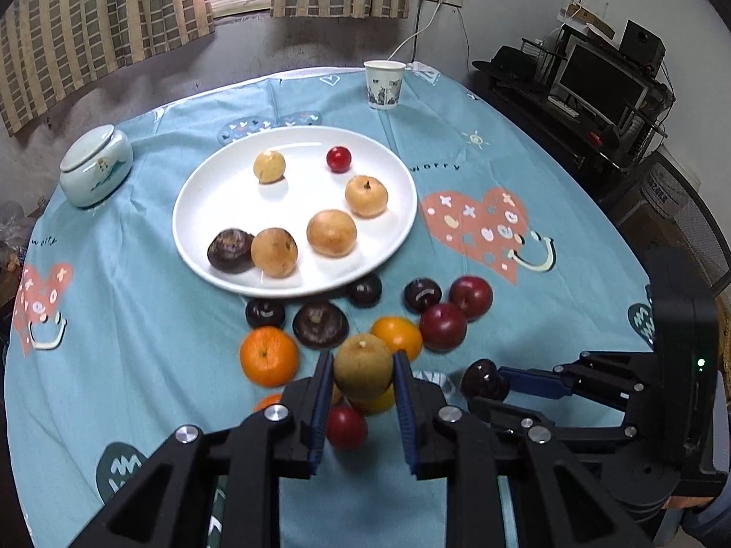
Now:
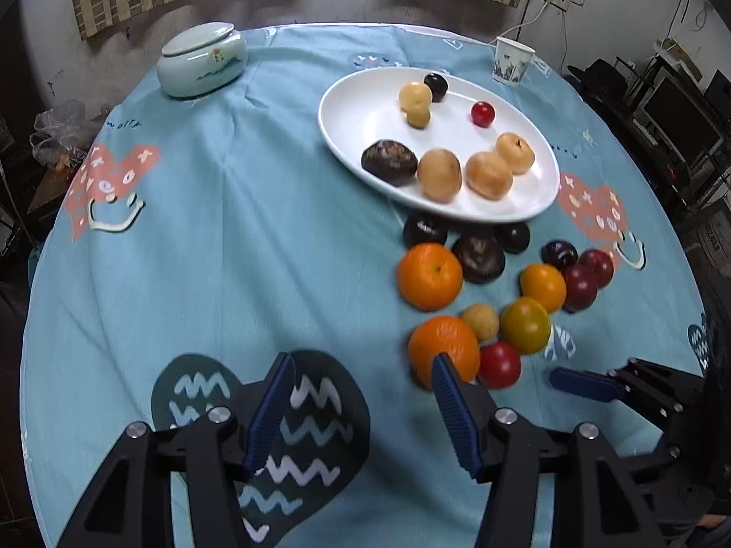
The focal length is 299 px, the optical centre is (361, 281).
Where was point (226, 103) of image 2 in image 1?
[116, 209]
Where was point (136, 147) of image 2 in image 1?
[55, 266]
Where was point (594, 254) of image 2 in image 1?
[465, 282]
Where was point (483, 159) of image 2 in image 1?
[319, 219]
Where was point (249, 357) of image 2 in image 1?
[150, 441]
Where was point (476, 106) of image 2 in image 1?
[330, 153]
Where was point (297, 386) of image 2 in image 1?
hidden
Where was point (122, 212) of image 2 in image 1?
[53, 330]
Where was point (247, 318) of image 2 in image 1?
[144, 410]
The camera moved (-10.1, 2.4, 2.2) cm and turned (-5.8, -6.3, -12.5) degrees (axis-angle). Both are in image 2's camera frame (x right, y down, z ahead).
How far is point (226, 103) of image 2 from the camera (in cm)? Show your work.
Match in image 1: (116, 209)
Lens distortion: too large to triangulate
Depth ≈ 29.2 cm
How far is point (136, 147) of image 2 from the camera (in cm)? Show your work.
Match in image 1: (55, 266)
Lens distortion: too large to triangulate
Depth ≈ 24.7 cm
